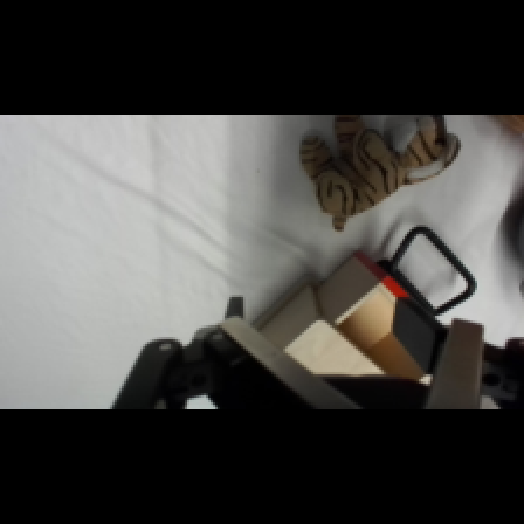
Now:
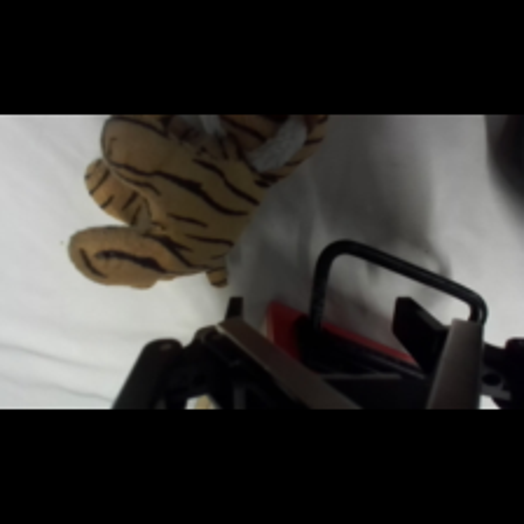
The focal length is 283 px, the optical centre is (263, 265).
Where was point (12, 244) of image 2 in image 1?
[228, 159]
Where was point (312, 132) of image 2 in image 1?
[441, 169]
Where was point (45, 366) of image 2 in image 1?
[198, 240]
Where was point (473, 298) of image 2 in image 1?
[471, 278]
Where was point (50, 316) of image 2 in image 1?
[222, 210]
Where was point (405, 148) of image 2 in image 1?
[466, 193]
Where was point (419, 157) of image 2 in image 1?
[470, 201]
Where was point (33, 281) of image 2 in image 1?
[226, 185]
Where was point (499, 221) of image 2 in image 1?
[493, 249]
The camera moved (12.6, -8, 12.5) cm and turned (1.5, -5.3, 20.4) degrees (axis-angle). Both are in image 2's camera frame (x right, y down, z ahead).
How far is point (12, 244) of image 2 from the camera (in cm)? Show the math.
Same point in image 1: (228, 159)
Lens distortion: small
Corrected for the turn = (228, 159) rotated by (-1.5, 5.3, -20.4) degrees = (221, 182)
Parallax in x = 221 − 12 = 209 px
Pixels from centre = 221 − 263 = -42 px
Depth = (focal length × move right − pixels from centre × move ahead) / parallax = (283 × 12.6 − (-42) × 12.5) / 209 = (3565.8 − (-525)) / 209 = 4090.8 / 209 = 19.6 cm
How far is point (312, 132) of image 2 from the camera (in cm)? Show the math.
Same point in image 1: (441, 169)
Lens distortion: small
Corrected for the turn = (441, 169) rotated by (-1.5, 5.3, -20.4) degrees = (430, 109)
Parallax in x = 430 − 312 = 118 px
Pixels from centre = 430 − 263 = 167 px
Depth = (focal length × move right − pixels from centre × move ahead) / parallax = (283 × 12.6 − 167 × 12.5) / 118 = (3565.8 − 2087.5) / 118 = 1478.3 / 118 = 12.5 cm
